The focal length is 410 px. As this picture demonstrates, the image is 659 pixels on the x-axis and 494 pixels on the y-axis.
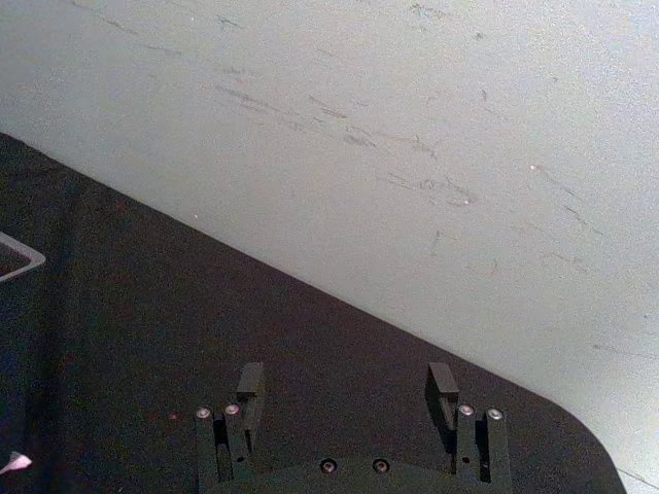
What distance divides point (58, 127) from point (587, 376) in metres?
0.649

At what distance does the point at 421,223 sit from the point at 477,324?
12.3 cm

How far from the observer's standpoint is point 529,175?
0.357 m

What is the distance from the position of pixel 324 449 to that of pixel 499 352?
0.766ft

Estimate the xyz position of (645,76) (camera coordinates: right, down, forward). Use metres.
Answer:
(0.245, -0.132, 0.310)

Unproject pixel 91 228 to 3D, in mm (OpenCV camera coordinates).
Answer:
(-230, -18, 393)

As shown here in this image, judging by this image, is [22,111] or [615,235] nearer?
[615,235]

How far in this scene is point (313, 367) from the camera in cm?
33.8

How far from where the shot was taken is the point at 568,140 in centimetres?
33.9

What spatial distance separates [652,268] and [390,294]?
0.236 m

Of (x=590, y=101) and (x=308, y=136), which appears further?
(x=308, y=136)

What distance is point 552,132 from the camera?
1.115 ft

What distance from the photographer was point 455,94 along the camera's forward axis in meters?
0.350

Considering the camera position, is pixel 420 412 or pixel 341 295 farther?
pixel 341 295

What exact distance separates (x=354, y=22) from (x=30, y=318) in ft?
1.140

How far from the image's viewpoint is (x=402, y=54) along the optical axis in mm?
351

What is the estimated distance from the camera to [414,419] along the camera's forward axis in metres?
0.329

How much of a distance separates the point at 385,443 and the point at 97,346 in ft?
0.722

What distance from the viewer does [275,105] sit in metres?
0.398

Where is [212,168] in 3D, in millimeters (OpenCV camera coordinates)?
(-124, -86, 441)

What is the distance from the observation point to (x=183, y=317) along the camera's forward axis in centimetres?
33.7
